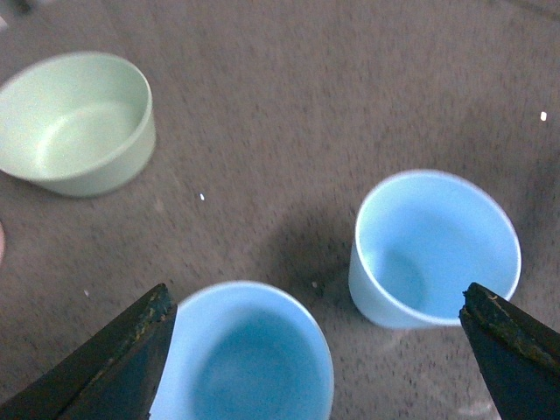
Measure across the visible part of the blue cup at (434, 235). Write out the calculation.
Real size ≈ 7.7 cm
Edge pixels: (434, 171), (434, 326)
Size in pixels = 326 - 171 = 155 px
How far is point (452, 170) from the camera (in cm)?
28.0
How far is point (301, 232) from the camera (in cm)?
25.5
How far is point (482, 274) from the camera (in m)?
0.185
